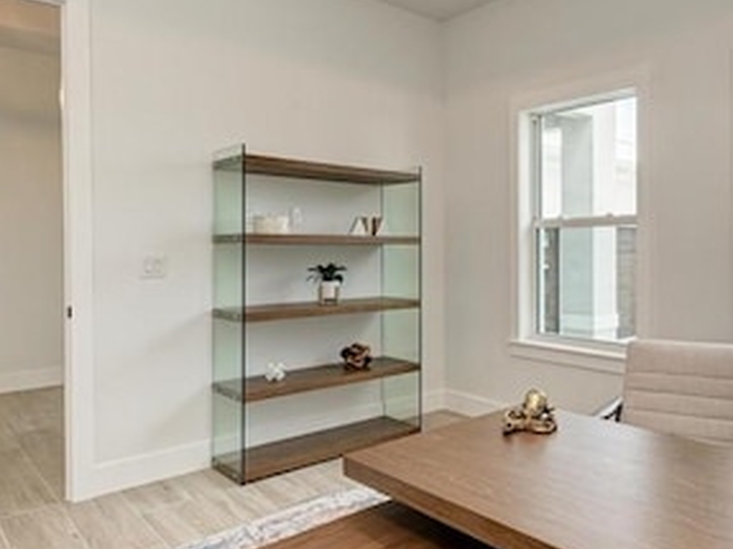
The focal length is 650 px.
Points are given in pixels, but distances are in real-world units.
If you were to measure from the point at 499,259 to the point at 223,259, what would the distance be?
1754 millimetres

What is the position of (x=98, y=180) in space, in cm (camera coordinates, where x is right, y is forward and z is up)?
(-130, 358, 49)

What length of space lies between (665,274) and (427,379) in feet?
6.79

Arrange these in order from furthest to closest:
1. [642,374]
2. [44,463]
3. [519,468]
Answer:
[44,463], [642,374], [519,468]

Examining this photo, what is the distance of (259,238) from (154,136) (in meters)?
0.78

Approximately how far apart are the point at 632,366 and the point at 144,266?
2575 mm

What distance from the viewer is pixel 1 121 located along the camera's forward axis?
661cm

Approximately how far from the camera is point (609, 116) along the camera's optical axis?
12.3 ft

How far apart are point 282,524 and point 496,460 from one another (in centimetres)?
163

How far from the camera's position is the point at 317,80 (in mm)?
4267

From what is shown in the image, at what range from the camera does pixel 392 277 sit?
4639mm

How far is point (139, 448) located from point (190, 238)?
1142 mm

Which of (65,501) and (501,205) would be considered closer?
(65,501)

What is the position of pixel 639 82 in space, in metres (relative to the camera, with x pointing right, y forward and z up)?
(1.53, 3.32, 1.07)

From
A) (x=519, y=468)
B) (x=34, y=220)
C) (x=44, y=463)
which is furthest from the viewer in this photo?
(x=34, y=220)

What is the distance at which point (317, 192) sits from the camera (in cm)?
434

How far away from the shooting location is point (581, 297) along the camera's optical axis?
13.1 feet

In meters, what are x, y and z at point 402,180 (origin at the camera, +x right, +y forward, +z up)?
(0.28, 4.30, 0.64)

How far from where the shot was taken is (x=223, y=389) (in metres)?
3.91

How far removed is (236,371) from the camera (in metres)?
3.95

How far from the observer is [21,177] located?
22.1 ft

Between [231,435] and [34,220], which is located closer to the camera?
[231,435]

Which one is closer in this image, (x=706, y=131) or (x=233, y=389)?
(x=706, y=131)
